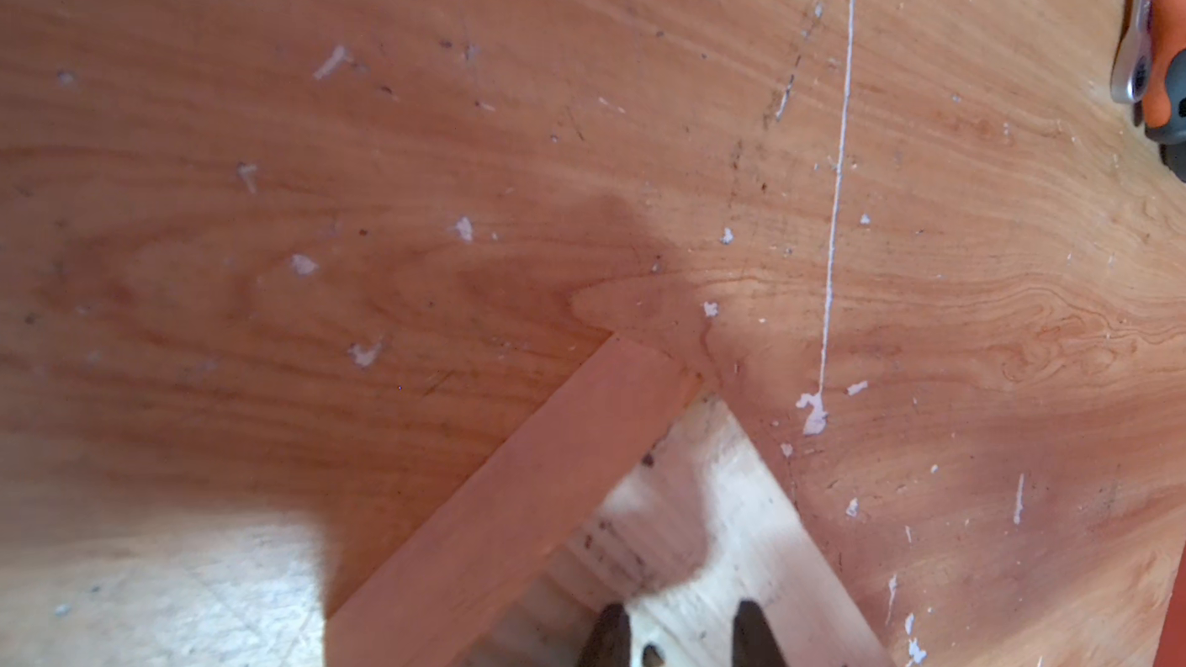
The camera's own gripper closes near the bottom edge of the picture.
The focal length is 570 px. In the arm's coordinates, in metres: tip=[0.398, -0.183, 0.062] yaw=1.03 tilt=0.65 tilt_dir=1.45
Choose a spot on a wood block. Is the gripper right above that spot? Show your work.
Wood block: at (692, 541)
Where the gripper would land: (659, 613)
Error right in the image: about 0.008 m
Error up in the image: about 0.010 m
Image right, in the arm's axes = (cos(yaw), sin(yaw)) = (cos(1.03), sin(1.03)) = (0.515, 0.857)
Image up, in the arm's axes = (-sin(yaw), cos(yaw)) = (-0.857, 0.515)
Move = error right * image right + error up * image up = 0.008 * (0.515, 0.857) + 0.010 * (-0.857, 0.515) = (-0.004, 0.012) m
Target = tip + move = (0.398, -0.183) + (-0.004, 0.012) = (0.394, -0.171) m
Length of the move = sqrt((-0.004)^2 + 0.012^2) = 0.013 m
Lined up (within 0.02 m)? 0.013 < 0.02, so yes
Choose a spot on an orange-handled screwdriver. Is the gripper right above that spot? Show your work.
Orange-handled screwdriver: at (1185, 60)
Where the gripper would land: (659, 613)
Error right in the image: about 0.296 m
Error up in the image: about 0.117 m
Image right, in the arm's axes = (cos(yaw), sin(yaw)) = (cos(1.03), sin(1.03)) = (0.515, 0.857)
Image up, in the arm's axes = (-sin(yaw), cos(yaw)) = (-0.857, 0.515)
Move = error right * image right + error up * image up = 0.296 * (0.515, 0.857) + 0.117 * (-0.857, 0.515) = (0.052, 0.314) m
Target = tip + move = (0.398, -0.183) + (0.052, 0.314) = (0.450, 0.131) m
Length of the move = sqrt(0.052^2 + 0.314^2) = 0.318 m
Lined up (within 0.02 m)? 0.318 >= 0.02, so no
